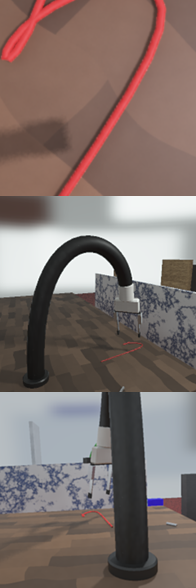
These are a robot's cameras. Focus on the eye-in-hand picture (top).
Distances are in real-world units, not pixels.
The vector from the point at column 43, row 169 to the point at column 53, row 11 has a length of 9.2 cm.
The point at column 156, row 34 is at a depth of 20.4 cm.
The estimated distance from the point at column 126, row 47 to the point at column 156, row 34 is 1.9 cm.
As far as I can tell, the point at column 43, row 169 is 20.8 cm from the camera.
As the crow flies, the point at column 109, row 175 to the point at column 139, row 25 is 8.9 cm.
